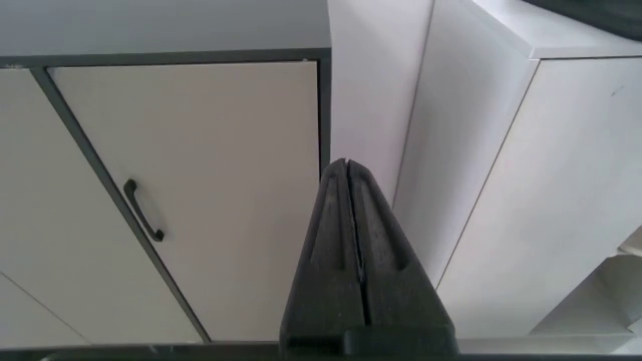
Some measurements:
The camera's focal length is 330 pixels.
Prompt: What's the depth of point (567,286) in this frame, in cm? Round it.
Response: 60 centimetres

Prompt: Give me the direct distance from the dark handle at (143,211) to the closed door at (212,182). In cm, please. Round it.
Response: 11 centimetres

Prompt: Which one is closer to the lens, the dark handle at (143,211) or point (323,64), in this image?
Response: point (323,64)

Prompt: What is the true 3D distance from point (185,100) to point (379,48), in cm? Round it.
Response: 35 centimetres

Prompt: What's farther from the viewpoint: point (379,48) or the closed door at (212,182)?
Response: point (379,48)

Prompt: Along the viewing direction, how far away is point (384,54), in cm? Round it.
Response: 56 centimetres

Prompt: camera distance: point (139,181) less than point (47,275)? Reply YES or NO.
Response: YES

